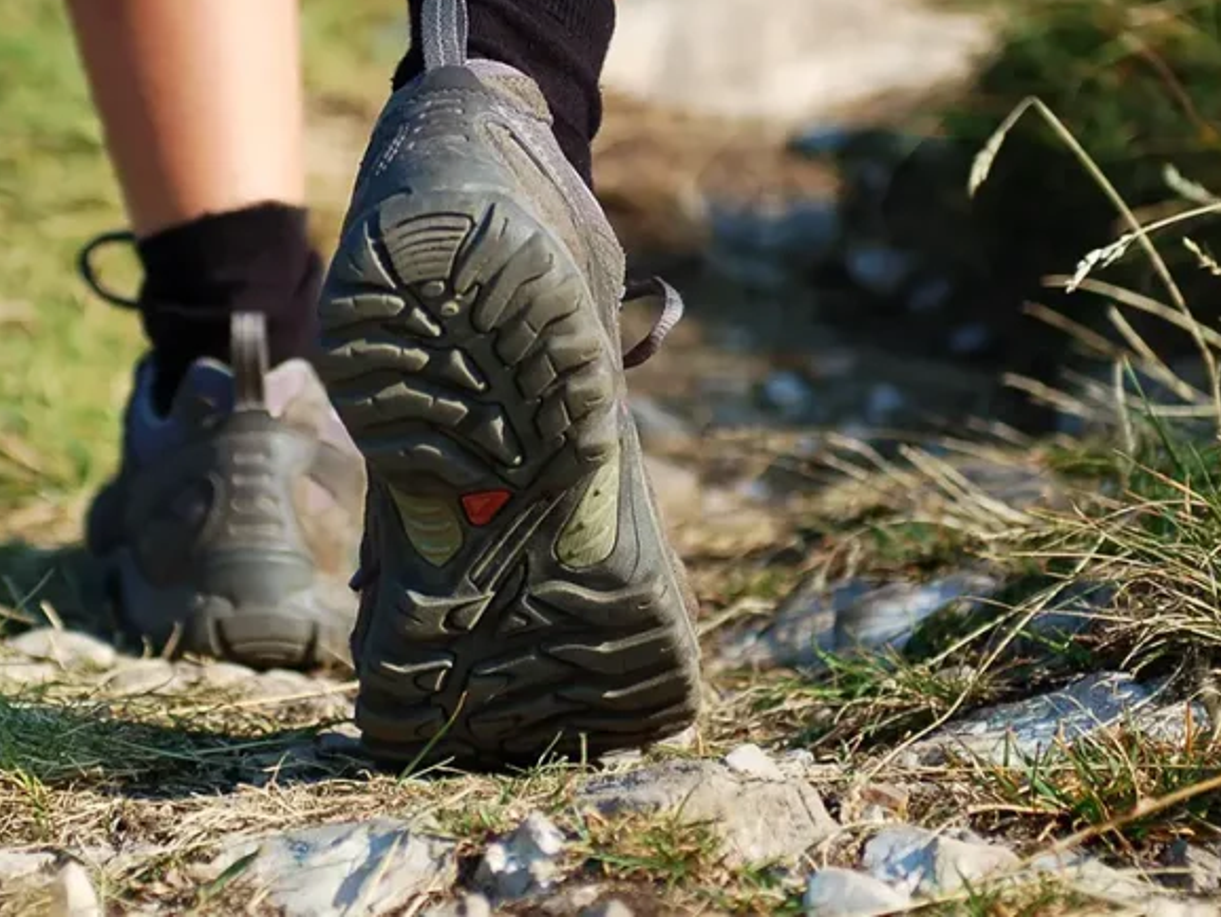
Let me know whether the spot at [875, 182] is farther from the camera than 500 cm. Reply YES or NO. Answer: NO.
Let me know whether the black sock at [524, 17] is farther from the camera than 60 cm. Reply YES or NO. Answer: YES.
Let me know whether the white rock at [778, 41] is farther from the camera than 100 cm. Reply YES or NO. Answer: YES.
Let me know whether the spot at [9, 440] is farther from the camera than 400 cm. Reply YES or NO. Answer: NO.
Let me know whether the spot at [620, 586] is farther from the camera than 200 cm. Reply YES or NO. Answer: NO.
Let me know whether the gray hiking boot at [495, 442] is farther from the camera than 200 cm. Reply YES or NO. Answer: NO.
